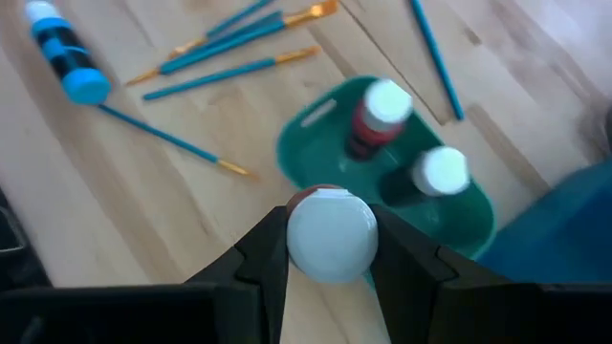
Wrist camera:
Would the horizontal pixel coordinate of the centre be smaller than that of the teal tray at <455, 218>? yes
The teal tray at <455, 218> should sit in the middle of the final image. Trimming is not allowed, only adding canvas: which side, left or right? right
